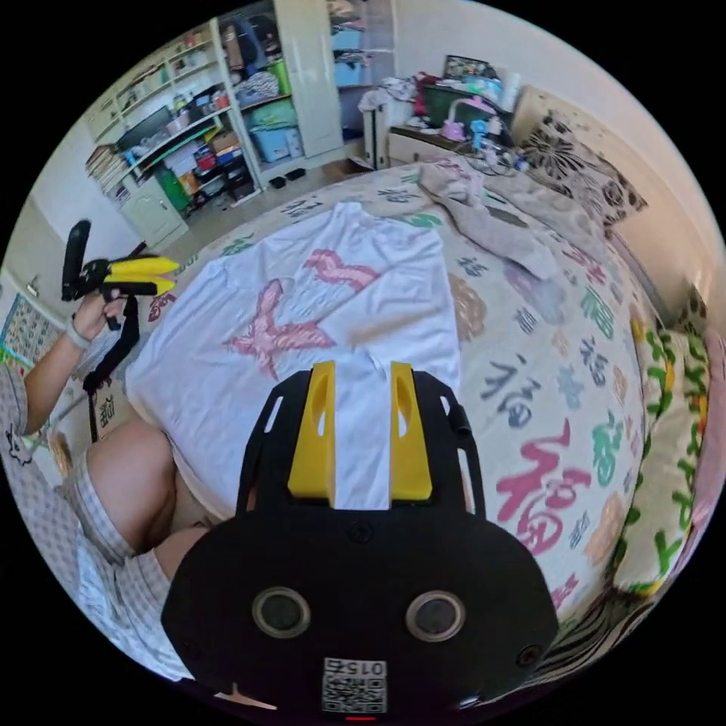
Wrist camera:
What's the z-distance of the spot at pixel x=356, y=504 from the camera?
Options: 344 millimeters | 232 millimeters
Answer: 232 millimeters
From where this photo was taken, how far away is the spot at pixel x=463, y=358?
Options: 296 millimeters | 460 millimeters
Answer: 296 millimeters
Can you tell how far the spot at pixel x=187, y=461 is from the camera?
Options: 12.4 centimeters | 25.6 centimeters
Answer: 25.6 centimeters
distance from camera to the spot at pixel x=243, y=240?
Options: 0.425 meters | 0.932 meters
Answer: 0.425 meters
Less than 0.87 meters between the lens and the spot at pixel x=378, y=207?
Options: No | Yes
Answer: Yes
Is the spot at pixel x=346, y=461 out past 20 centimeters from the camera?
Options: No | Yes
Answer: Yes
